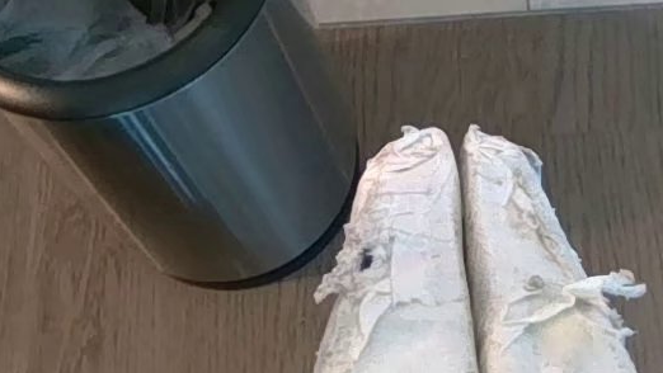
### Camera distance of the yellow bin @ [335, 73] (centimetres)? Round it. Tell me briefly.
There isn't a yellow bin in this view.

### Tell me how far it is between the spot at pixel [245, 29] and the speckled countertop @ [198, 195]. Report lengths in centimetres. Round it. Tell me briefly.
I can't see the speckled countertop here.

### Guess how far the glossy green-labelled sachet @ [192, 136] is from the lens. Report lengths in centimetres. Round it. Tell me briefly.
I can't answer that: there isn't a glossy green-labelled sachet in the photo.

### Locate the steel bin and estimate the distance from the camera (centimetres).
[202, 154], 50 centimetres

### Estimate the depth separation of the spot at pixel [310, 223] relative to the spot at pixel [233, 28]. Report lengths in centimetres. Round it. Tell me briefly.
23 centimetres.

